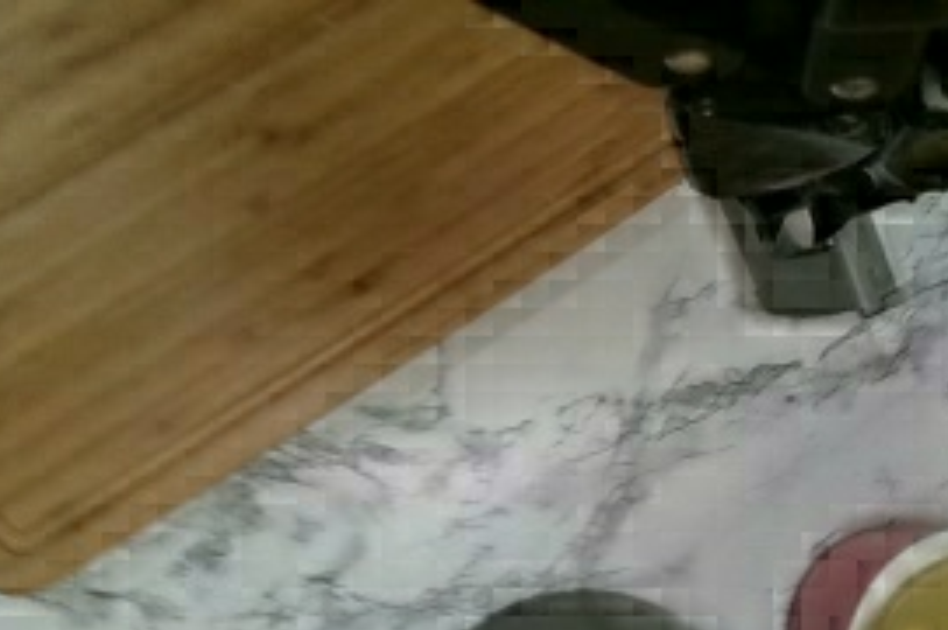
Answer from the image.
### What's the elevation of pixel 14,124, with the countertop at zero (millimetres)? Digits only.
16

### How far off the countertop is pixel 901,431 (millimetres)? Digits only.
0

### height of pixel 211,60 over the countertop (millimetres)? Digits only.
16

